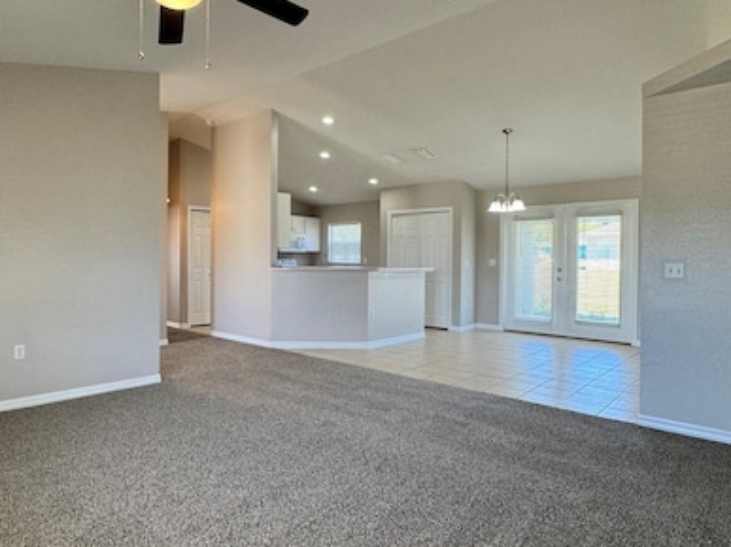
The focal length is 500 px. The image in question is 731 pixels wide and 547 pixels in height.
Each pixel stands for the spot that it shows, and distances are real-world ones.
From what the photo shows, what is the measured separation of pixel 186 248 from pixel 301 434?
216 inches

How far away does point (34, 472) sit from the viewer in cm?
263

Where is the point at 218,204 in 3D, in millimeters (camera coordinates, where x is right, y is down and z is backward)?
(-2245, -1039, -7237)

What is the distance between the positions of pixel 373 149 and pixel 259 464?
5.71m

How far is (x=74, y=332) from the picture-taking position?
4.03m

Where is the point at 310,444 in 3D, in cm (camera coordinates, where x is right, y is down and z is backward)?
(-39, 112, -330)

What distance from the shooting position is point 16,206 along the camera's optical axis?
12.0 feet

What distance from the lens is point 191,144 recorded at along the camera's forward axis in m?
8.03

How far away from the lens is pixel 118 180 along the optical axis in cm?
421

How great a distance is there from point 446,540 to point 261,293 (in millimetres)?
4978

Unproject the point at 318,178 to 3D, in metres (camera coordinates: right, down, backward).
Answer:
(-0.95, -1.79, -9.26)

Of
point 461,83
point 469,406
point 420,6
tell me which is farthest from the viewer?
point 461,83

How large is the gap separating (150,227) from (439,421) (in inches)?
119

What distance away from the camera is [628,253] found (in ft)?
26.0

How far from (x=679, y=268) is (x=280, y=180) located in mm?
6858

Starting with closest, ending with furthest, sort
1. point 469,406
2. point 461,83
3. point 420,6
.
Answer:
point 420,6 < point 469,406 < point 461,83

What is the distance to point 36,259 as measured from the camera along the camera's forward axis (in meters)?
3.78

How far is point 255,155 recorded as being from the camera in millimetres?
6762

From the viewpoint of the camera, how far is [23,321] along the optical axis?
12.3 ft

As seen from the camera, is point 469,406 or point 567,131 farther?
point 567,131

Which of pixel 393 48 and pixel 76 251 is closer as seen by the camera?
pixel 76 251

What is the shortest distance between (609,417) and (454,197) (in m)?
5.19

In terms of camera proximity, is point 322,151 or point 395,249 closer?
point 322,151
